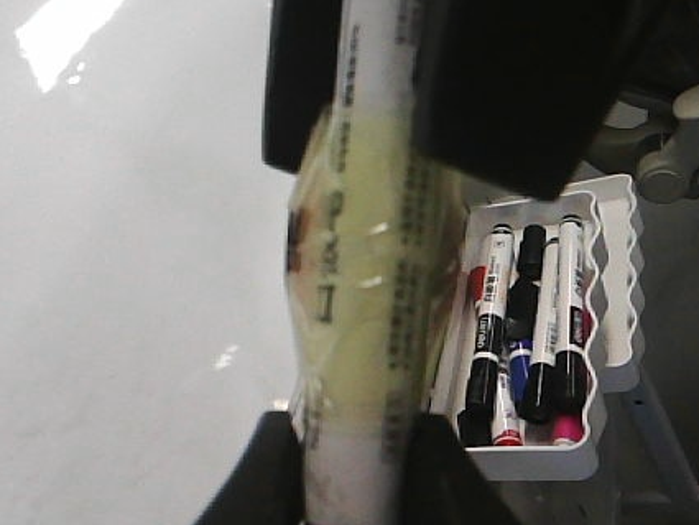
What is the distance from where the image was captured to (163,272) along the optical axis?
27.8cm

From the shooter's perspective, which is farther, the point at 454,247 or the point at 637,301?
the point at 637,301

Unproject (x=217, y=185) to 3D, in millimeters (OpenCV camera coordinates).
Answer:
(-51, -30, 312)

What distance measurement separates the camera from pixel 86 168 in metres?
0.293

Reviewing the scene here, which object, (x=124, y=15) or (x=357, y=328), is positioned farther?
(x=124, y=15)

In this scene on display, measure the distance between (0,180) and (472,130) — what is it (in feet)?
0.736

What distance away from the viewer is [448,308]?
0.362 feet

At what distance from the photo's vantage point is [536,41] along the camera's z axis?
0.090 metres

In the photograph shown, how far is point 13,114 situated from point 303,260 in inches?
9.07

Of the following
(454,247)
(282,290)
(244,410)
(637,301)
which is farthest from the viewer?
(637,301)

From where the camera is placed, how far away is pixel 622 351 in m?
0.524

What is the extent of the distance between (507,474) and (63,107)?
271mm

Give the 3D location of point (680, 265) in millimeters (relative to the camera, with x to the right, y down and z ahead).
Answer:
(566, 5, 1390)

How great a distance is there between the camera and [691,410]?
117.9 cm

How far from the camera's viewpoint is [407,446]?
0.101m

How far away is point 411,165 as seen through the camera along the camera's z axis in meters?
0.097

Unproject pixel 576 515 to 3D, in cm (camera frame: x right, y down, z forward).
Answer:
(17.6, 19.6, 63.7)

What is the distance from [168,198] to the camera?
299mm

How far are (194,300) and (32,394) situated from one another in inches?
2.39

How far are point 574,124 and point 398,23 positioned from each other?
2.4 centimetres

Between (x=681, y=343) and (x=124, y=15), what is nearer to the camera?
(x=124, y=15)

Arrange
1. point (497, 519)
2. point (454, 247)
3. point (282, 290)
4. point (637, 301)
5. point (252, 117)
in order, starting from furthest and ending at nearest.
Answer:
1. point (637, 301)
2. point (252, 117)
3. point (282, 290)
4. point (454, 247)
5. point (497, 519)

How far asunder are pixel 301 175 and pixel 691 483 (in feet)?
3.411
